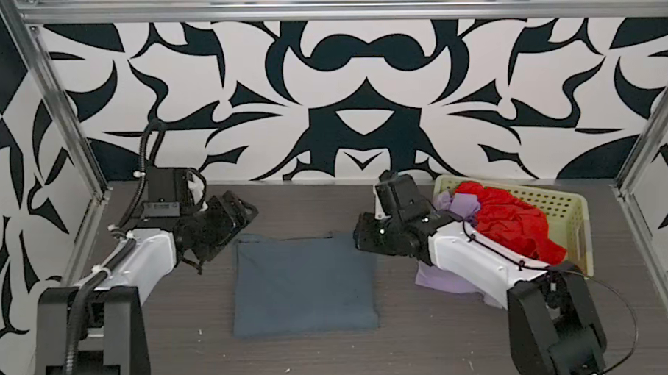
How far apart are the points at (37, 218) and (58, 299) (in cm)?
59.9
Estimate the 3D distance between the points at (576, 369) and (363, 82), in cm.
68.3
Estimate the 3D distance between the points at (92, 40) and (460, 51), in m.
0.677
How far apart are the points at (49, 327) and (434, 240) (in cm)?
48.2
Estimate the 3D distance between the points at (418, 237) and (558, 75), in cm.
51.9
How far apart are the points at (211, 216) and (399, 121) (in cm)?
47.2
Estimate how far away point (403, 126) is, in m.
1.169
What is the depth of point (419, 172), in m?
1.265
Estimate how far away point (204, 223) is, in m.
0.871
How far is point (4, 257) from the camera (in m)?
0.955
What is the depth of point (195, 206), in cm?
87.6
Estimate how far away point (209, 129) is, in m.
1.190
